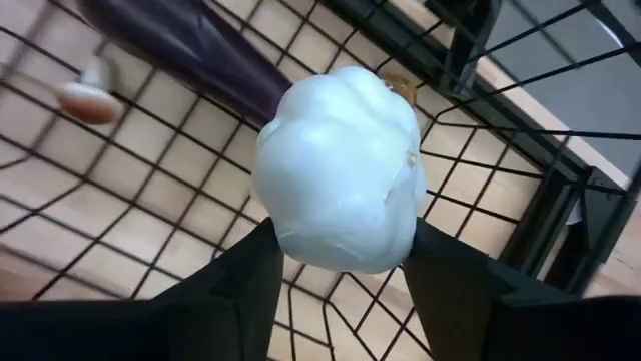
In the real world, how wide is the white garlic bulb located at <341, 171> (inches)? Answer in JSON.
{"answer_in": 1.8}
